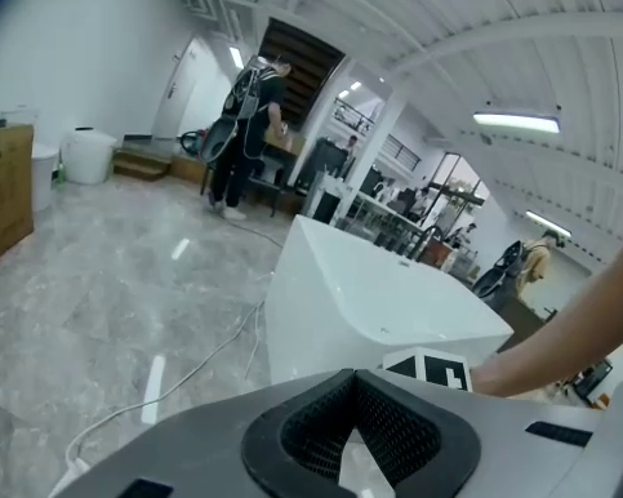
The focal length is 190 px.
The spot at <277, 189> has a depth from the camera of 264 cm.
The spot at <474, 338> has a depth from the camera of 52 cm.
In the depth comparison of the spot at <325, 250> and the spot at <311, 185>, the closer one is the spot at <325, 250>.
